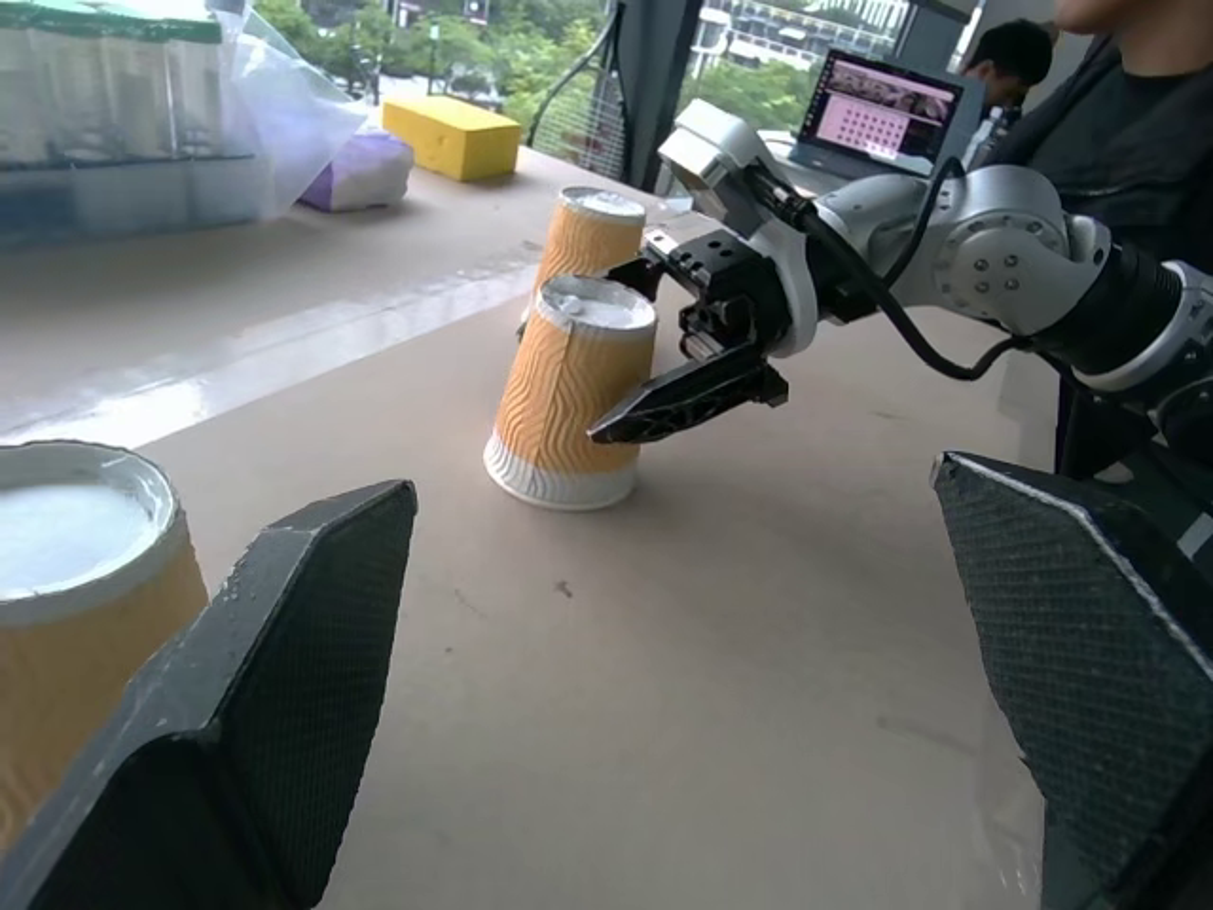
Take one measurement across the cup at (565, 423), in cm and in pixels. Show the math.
Physical span ≈ 9.6 cm
Endpoints: (554, 506), (586, 279)
Apparent span = √((586 − 554)² + (506 − 279)²) = 229 px
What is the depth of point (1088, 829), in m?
0.064
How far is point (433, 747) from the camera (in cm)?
21.2
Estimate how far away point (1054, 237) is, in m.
0.310
